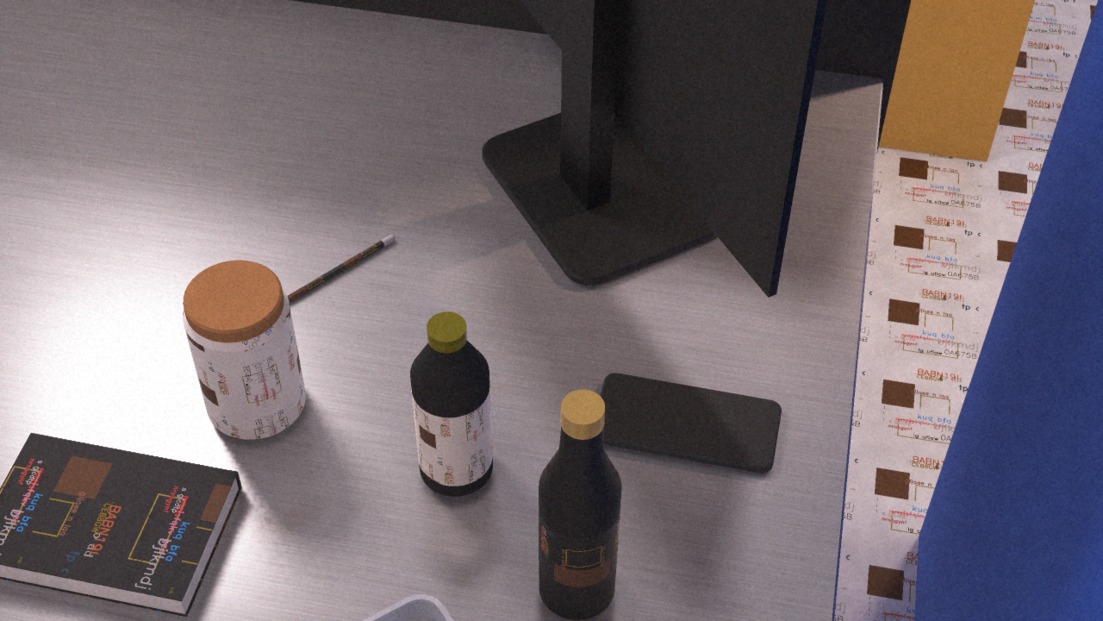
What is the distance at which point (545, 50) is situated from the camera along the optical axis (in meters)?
1.653

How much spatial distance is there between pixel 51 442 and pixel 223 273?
0.207 metres

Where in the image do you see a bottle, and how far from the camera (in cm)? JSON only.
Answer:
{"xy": [451, 409], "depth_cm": 118.6}

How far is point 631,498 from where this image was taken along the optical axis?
50.16 inches

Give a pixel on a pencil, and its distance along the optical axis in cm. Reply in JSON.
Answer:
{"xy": [341, 267], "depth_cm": 143.5}

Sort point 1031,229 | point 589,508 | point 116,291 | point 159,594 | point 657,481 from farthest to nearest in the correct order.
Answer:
1. point 1031,229
2. point 116,291
3. point 657,481
4. point 159,594
5. point 589,508

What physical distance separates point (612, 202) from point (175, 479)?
495mm

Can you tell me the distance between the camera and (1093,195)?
1.404 meters

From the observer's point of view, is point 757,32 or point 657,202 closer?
point 757,32

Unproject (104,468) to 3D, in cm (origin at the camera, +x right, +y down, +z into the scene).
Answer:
(-36.5, 12.9, 126.2)

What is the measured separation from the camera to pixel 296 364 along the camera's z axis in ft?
4.224

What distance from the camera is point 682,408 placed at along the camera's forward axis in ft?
4.350

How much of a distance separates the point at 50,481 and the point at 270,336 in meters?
0.219

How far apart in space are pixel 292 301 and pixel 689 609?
18.50 inches

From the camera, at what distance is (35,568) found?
1.199m

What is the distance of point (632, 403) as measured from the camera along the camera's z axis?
4.361 ft

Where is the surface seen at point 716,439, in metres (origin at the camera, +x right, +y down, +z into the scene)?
(0.139, 0.109, 1.304)

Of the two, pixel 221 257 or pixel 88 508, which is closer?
pixel 88 508

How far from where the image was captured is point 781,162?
1160mm
